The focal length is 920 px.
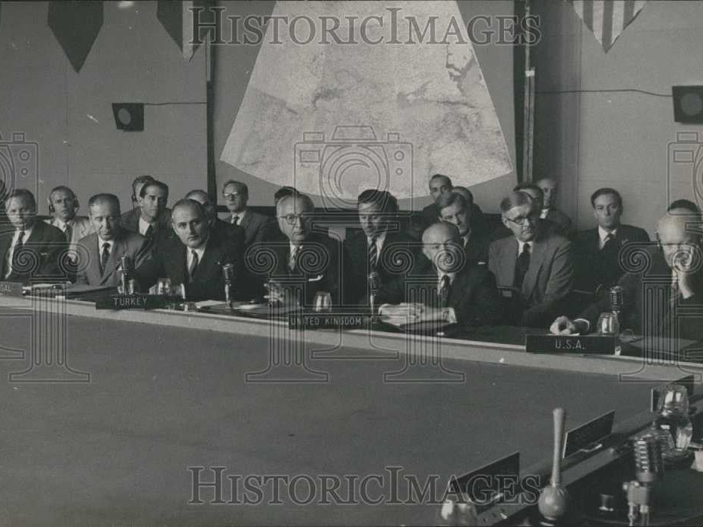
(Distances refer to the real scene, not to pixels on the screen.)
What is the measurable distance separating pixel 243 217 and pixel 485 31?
2293mm

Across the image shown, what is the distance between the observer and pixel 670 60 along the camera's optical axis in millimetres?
6195

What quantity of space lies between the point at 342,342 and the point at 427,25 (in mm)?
4403

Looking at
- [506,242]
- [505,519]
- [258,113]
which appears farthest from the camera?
[258,113]

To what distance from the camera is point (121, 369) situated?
2.99 m

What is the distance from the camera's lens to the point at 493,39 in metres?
6.76

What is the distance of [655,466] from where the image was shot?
5.70ft

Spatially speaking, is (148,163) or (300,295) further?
(148,163)

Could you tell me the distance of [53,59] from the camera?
29.9 feet

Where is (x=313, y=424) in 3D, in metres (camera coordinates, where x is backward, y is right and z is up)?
(-2.33, -0.10, -0.41)

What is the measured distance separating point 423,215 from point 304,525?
528cm

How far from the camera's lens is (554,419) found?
1.69 meters

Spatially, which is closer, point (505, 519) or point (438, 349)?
point (505, 519)

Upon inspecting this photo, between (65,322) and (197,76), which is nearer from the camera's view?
(65,322)

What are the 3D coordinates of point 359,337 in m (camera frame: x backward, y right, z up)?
(-3.37, 0.03, -0.27)

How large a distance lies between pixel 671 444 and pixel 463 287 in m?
2.16

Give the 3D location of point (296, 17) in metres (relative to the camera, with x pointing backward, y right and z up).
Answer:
(-7.85, -0.47, 2.11)

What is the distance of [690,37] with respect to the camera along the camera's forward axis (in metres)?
6.14

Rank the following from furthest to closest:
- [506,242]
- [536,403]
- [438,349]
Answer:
1. [506,242]
2. [438,349]
3. [536,403]

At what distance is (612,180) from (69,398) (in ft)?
15.3

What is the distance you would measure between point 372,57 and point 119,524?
618cm

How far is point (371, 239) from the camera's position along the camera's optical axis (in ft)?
17.0

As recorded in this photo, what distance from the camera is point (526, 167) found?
21.6 ft
